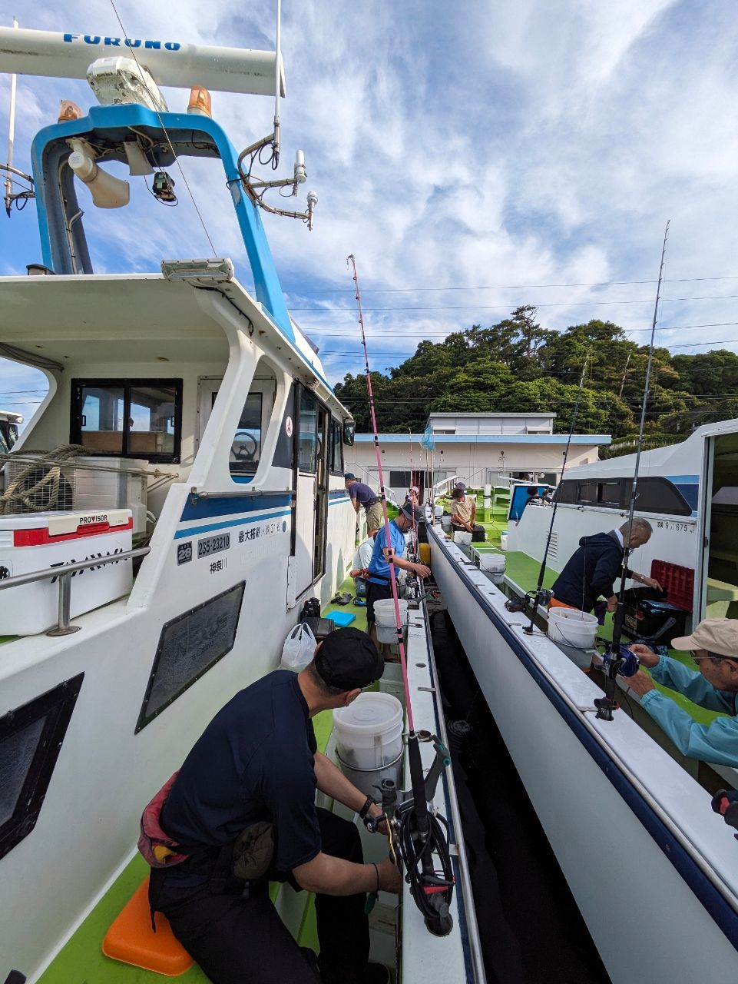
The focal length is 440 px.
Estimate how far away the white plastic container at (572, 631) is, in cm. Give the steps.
Opposite edges: (547, 628), (597, 628)
True size ~ 32.7 cm
Apparent size = 597 - 547 = 50 px
Distance from the camera = focal length * true size / apparent size = 440 * 32.7 / 50 = 287.8 cm
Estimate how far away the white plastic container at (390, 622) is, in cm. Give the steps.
Opposite edges: (391, 598), (391, 645)
True size ~ 38.7 cm
Apparent size = 645 - 598 = 47 px
Distance from the camera = focal length * true size / apparent size = 440 * 38.7 / 47 = 362.3 cm
